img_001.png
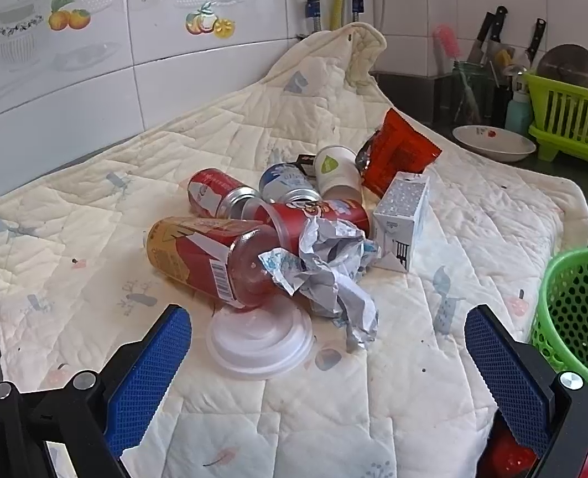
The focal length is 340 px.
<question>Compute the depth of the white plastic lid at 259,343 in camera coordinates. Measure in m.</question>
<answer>0.261</answer>
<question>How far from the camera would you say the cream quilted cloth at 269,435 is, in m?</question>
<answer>0.212</answer>
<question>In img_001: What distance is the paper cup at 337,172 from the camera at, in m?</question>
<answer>0.413</answer>
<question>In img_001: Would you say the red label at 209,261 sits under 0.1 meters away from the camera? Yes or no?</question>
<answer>No.</answer>
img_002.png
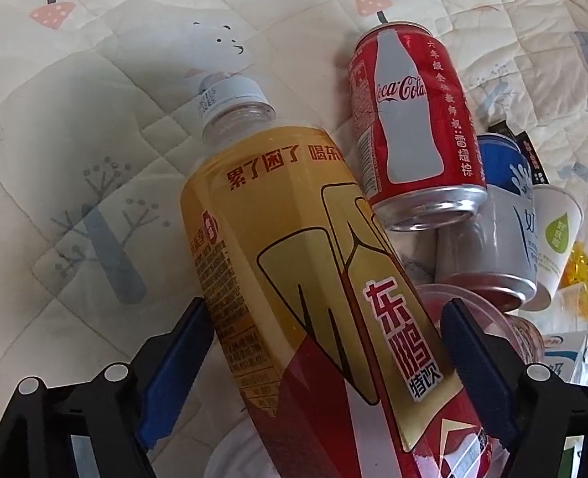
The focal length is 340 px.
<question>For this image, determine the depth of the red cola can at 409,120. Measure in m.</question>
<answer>0.148</answer>
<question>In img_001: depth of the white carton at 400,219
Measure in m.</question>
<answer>0.304</answer>
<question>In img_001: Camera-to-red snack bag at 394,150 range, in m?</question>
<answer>0.385</answer>
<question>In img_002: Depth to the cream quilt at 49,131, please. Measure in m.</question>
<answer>0.118</answer>
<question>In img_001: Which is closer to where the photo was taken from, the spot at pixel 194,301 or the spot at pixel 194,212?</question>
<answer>spot at pixel 194,301</answer>
